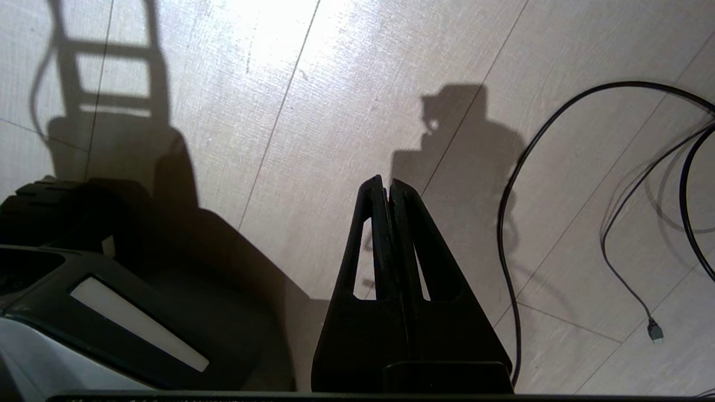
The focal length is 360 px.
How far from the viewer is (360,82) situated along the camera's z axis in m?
0.407

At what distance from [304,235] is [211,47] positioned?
248 millimetres

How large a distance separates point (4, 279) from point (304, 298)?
325 mm

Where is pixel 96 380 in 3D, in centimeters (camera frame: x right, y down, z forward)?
(-18.2, 12.4, 24.5)

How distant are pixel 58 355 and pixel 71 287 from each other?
0.150 ft

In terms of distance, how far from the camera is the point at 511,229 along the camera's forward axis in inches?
18.81

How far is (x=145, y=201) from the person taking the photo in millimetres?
462

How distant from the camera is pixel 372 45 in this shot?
39.3 centimetres

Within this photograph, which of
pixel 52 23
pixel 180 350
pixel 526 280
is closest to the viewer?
pixel 180 350

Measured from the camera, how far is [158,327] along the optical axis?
290 mm

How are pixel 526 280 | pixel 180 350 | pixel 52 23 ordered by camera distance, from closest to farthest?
pixel 180 350 < pixel 52 23 < pixel 526 280

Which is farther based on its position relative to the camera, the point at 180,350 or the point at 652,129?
the point at 652,129

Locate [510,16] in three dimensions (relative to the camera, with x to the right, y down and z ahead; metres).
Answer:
(0.161, -0.196, 0.382)

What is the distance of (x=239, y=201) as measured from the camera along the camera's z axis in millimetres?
462

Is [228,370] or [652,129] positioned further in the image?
[652,129]

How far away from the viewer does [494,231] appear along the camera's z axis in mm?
479

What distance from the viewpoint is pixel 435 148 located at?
436 mm

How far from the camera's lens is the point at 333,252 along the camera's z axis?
0.490m

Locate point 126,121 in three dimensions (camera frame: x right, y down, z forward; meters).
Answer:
(-0.276, -0.093, 0.422)

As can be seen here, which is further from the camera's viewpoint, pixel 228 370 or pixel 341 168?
pixel 341 168

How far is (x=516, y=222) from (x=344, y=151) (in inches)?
9.64

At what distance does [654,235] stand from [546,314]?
0.595ft

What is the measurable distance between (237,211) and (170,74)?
6.96 inches
